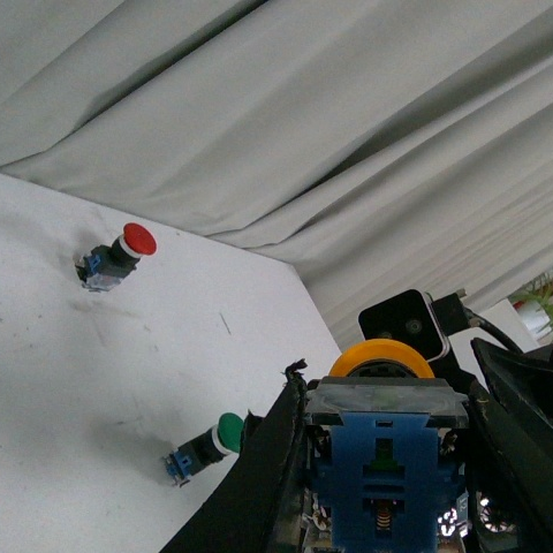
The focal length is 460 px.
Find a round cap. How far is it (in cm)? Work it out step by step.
Position in the image: (138, 239)
Endpoints: (125, 225), (152, 252)
Size in pixels = √((152 - 125)² + (252 - 225)²) = 38 px
Physical size ≈ 3.6 cm
Depth = focal length × physical size / size in pixels = 460 × 3.6 / 38 = 43.6 cm
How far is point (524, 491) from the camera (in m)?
0.068
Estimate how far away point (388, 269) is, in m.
1.024
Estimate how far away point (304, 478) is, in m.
0.085
